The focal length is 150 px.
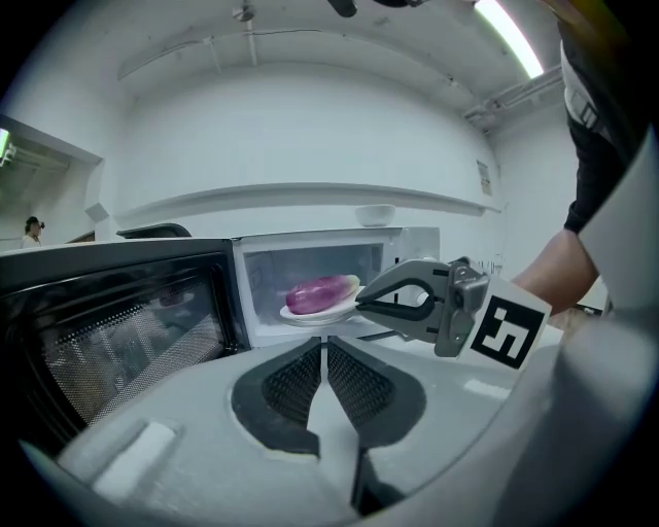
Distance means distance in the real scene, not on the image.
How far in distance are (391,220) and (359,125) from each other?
1513 mm

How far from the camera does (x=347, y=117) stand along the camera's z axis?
1180 millimetres

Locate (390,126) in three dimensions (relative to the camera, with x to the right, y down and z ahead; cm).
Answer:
(67.2, -143.0, 127.4)

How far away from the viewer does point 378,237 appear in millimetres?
305

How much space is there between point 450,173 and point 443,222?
2.114 feet

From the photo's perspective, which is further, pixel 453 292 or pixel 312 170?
pixel 312 170

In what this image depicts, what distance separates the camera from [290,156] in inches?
44.74

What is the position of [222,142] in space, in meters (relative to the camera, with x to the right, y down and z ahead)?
(-0.901, -1.025, 1.000)

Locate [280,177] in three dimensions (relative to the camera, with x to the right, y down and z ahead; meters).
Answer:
(-0.377, -0.675, 1.145)

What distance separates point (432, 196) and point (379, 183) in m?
0.78

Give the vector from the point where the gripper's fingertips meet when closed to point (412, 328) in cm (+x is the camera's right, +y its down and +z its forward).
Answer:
(9.1, 2.6, 4.9)

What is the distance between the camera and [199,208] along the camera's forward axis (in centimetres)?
115.1

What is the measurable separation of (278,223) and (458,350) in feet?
4.55

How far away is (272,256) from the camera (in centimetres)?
53.5

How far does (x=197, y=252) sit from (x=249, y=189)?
49.76 inches

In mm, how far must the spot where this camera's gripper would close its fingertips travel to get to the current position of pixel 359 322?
256

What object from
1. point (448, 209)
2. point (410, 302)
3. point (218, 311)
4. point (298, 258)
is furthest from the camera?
point (448, 209)

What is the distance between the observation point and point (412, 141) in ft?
4.39

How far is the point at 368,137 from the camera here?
4.066 feet

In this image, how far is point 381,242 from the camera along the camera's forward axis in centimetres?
30.8

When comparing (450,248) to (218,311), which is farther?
(450,248)

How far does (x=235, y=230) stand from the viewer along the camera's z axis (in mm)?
1249

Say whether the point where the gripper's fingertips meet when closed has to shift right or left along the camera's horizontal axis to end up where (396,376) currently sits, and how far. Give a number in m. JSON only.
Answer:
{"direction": "right", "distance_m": 0.021}

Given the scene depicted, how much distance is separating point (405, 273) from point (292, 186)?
51.79 inches

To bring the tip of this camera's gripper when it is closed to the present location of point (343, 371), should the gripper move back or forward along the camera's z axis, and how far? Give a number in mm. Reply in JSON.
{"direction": "back", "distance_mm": 28}

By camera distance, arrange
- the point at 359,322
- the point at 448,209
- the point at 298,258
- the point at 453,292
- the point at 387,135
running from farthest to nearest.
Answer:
the point at 448,209
the point at 387,135
the point at 298,258
the point at 359,322
the point at 453,292

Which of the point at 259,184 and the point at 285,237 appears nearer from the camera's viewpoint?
the point at 285,237
